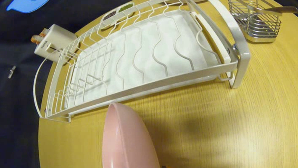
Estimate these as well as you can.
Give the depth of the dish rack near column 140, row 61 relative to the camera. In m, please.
0.275 m.
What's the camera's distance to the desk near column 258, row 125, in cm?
12.9 cm.
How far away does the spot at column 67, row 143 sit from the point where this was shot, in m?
0.281 m.
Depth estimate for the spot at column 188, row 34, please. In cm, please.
25.3 cm.
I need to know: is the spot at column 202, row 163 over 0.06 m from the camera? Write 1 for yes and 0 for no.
1
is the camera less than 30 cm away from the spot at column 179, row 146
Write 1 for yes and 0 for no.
1
